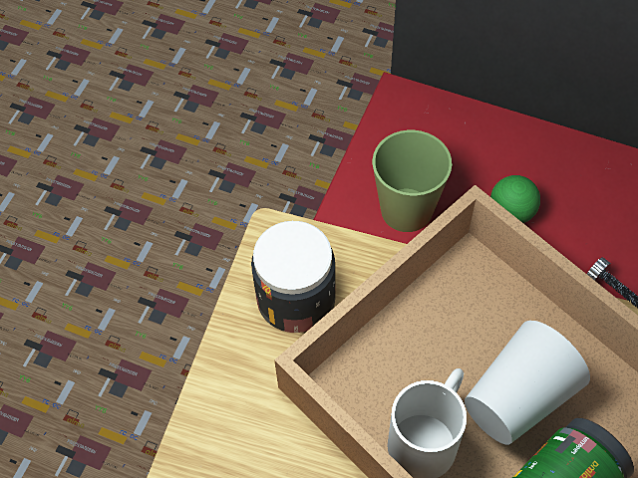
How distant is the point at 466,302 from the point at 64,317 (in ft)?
4.154

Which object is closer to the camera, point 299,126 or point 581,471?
point 581,471

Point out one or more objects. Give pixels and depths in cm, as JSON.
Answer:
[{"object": "mug", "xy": [428, 426], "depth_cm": 102.9}]

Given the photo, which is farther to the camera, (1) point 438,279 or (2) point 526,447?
(1) point 438,279

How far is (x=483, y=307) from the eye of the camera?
1.101 meters

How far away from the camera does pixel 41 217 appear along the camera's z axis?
7.456 ft

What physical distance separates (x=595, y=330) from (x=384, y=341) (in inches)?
8.96

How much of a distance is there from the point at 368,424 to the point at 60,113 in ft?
5.330

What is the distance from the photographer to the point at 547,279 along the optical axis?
1079 mm

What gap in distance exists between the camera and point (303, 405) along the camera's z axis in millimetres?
1026

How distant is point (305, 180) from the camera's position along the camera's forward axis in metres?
2.310

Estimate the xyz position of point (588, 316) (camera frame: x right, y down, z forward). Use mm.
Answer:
(289, 83, 1062)

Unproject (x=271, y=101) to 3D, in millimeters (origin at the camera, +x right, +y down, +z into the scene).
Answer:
(-116, -338, 2429)

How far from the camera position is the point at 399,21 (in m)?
1.282

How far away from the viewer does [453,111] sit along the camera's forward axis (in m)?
1.241

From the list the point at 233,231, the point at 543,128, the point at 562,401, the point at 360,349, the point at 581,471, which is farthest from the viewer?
the point at 233,231

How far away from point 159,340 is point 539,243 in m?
1.221

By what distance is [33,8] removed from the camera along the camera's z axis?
8.512 feet
